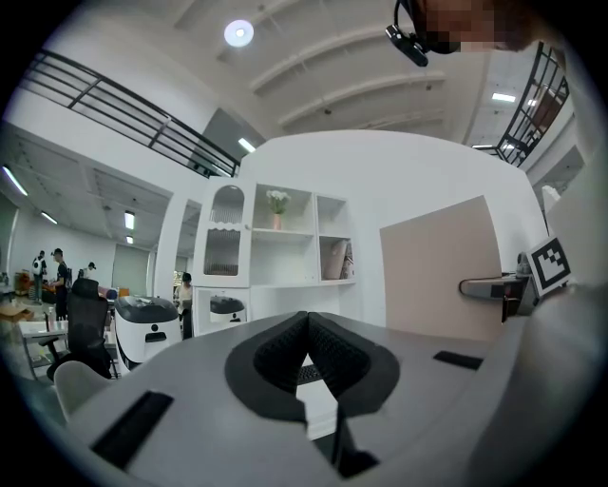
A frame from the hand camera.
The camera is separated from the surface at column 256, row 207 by 103.1 cm.
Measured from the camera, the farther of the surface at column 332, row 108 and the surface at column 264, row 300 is the surface at column 332, row 108.
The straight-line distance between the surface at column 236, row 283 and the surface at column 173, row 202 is 176.2 cm.
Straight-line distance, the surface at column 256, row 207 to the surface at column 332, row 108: 444.8 cm.
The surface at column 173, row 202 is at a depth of 146.8 cm.
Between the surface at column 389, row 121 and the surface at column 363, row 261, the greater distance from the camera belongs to the surface at column 389, row 121.
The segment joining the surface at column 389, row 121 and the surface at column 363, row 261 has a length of 431.8 cm.
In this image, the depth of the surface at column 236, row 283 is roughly 67.9 cm.
